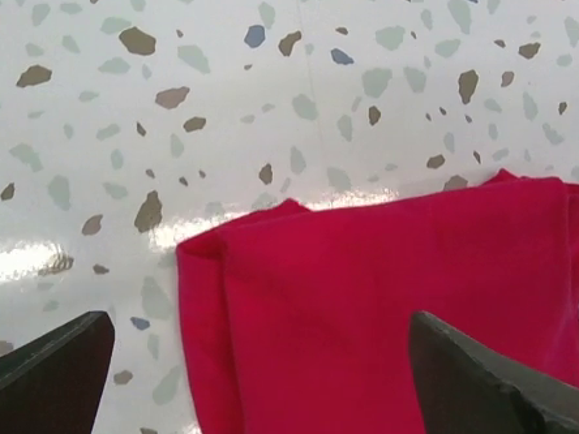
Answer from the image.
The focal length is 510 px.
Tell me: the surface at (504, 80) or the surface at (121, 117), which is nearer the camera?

The surface at (121, 117)

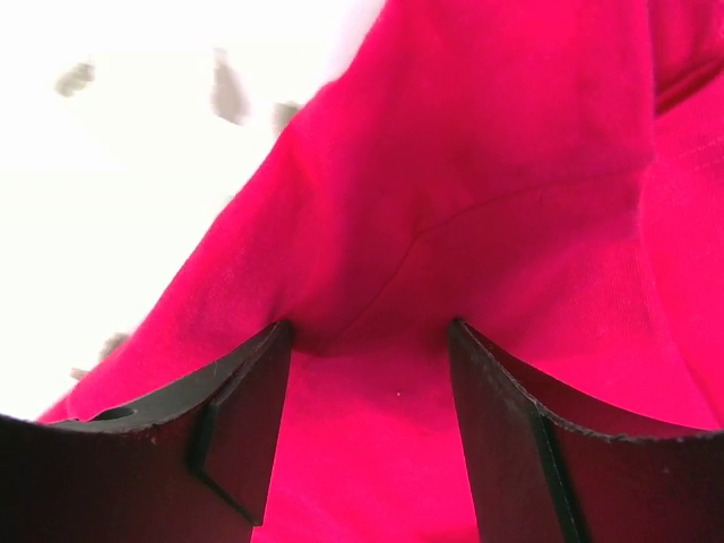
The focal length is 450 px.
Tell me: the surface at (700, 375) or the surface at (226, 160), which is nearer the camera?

The surface at (226, 160)

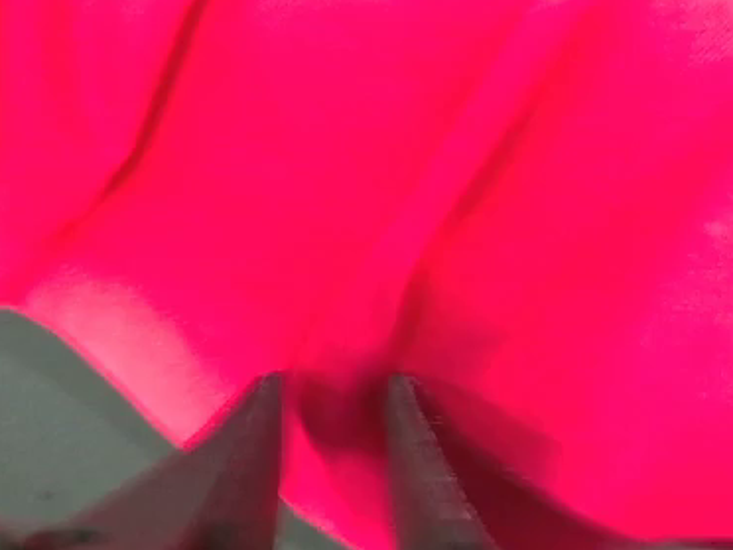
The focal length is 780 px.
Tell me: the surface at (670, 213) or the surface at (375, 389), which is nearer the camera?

The surface at (670, 213)

